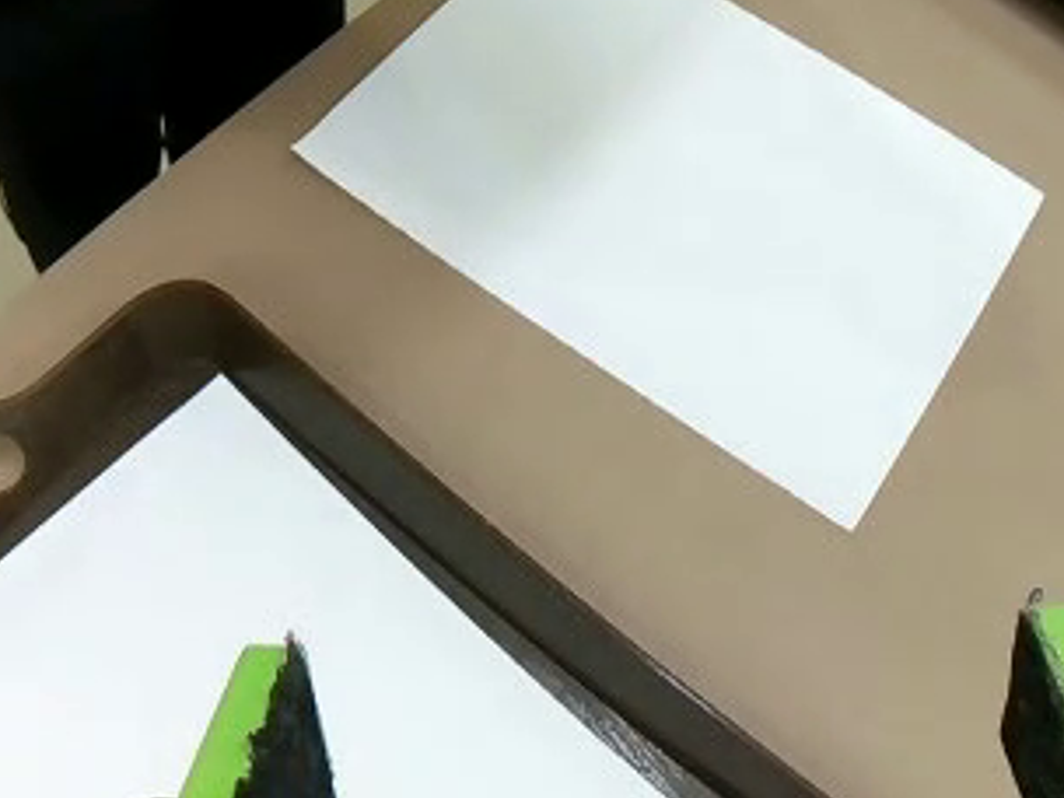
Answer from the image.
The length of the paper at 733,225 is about 12 inches.
